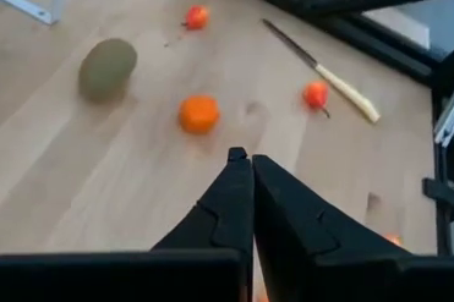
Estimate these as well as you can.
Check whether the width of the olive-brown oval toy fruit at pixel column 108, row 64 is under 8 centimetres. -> Yes
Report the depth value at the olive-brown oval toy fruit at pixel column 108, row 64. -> Approximately 40.0 centimetres.
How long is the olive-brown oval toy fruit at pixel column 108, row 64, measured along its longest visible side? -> Roughly 7.1 centimetres.
